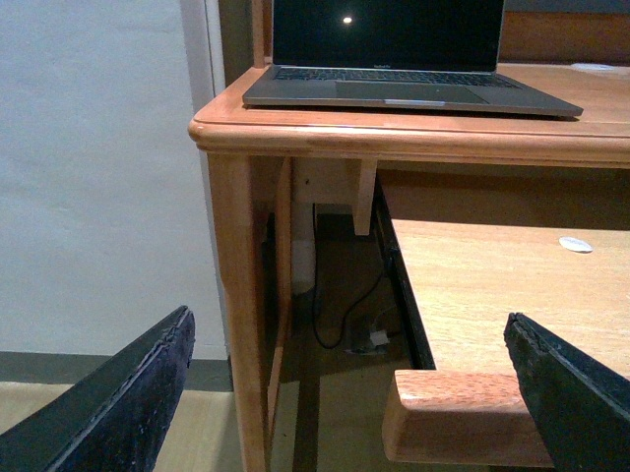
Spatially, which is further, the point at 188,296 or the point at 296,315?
the point at 296,315

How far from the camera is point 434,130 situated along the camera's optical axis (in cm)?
31.6

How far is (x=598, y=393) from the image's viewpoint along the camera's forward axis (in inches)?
2.83

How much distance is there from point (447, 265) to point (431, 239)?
38mm

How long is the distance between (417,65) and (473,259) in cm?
33.9

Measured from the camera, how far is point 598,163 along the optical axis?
324 millimetres

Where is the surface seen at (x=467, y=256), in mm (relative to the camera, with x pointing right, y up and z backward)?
(119, -11, -307)

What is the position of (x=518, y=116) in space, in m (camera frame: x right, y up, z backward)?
(0.186, 0.114, -0.356)

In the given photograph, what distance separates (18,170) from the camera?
0.643 m

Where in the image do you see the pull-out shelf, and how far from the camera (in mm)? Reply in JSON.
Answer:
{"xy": [492, 285], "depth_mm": 276}

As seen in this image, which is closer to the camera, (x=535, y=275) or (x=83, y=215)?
(x=535, y=275)

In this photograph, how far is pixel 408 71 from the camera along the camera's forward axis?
0.517 m

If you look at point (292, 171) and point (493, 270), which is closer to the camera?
point (493, 270)

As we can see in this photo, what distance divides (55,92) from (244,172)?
1.420 ft

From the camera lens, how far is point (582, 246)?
32.7 centimetres

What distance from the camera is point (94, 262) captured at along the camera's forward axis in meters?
0.738

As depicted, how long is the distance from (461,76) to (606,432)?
0.509 metres

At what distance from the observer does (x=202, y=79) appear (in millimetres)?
578
